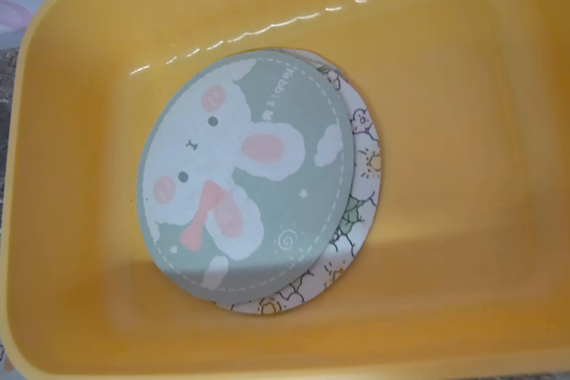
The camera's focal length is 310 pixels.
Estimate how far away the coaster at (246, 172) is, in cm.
21.2
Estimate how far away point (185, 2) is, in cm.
22.3
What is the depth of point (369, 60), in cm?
22.2
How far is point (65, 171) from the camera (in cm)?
22.5
